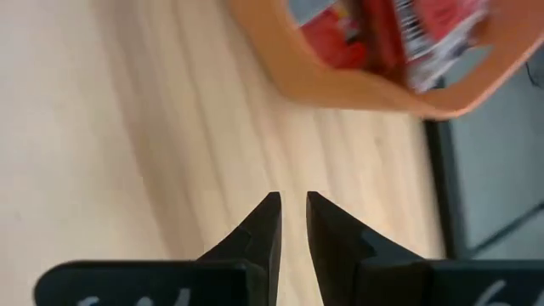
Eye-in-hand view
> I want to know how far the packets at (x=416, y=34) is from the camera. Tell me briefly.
The distance between the lens and the packets at (x=416, y=34) is 16.9 centimetres.
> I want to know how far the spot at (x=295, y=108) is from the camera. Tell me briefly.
The distance between the lens and the spot at (x=295, y=108) is 22.8 centimetres.
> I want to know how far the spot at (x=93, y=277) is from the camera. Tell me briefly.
The distance between the lens and the spot at (x=93, y=277) is 3.5 centimetres.
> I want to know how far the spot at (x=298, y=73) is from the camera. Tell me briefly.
The distance between the lens and the spot at (x=298, y=73) is 17.5 centimetres.
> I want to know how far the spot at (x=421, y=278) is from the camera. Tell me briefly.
The distance between the lens and the spot at (x=421, y=278) is 3.9 centimetres.
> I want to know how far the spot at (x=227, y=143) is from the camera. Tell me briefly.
The distance between the lens and the spot at (x=227, y=143) is 20.5 centimetres.
